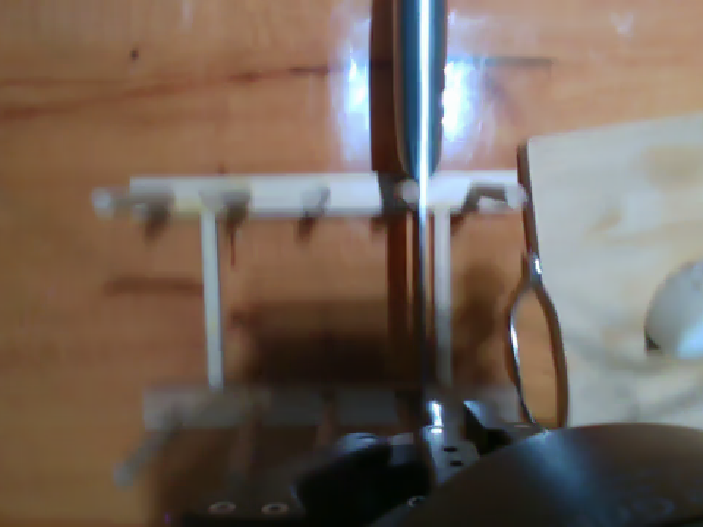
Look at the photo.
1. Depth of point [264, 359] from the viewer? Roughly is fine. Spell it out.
Thirty-nine centimetres
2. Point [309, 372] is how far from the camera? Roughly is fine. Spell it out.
Thirty-nine centimetres
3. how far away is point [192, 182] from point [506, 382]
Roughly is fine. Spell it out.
Twenty-two centimetres
